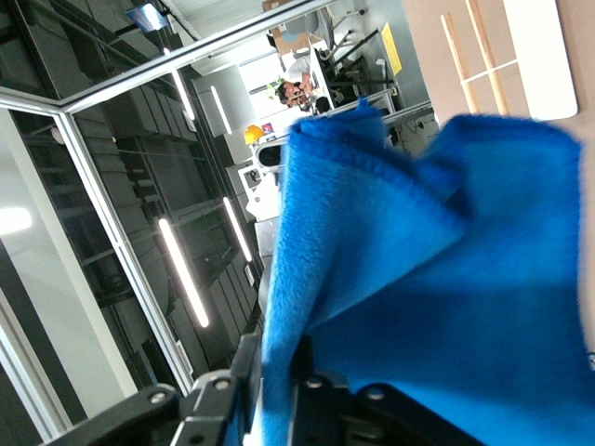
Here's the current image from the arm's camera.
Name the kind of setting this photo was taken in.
An indoor workspace or office

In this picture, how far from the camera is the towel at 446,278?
15.4 centimetres

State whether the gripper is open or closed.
The gripper looks closed on the item it is holding.

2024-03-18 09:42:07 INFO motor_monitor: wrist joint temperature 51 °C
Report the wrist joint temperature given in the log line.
51 °C

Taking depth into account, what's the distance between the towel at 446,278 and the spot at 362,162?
6.7 centimetres

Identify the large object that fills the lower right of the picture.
It is a blue cloth, like a towel.

